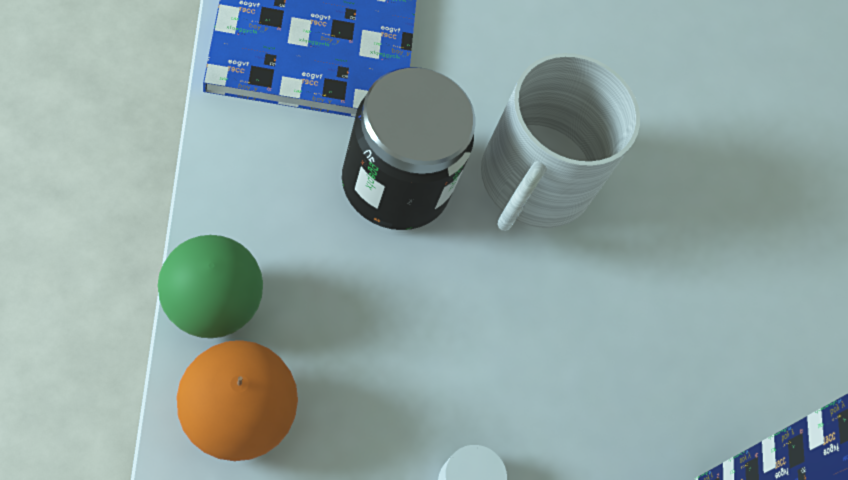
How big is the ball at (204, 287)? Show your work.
Actual span ≈ 6.4 cm
Opposite edges: (158, 287), (262, 287)
Apparent span = 262 - 158 = 104 px
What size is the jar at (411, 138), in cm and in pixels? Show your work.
Actual span ≈ 11.7 cm
Opposite edges: (389, 228), (429, 69)
Apparent span = sqrt((429 - 389)^2 + (228 - 69)^2) = 164 px
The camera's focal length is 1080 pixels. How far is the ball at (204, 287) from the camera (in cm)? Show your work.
Distance = focal length * actual span / apparent span = 1080 * 6.4 / 104 = 66.5 cm
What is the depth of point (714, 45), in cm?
90.7
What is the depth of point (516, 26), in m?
0.876
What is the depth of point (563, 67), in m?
0.763
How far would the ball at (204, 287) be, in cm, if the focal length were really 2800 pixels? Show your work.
Distance = focal length * actual span / apparent span = 2800 * 6.4 / 104 = 172.3 cm
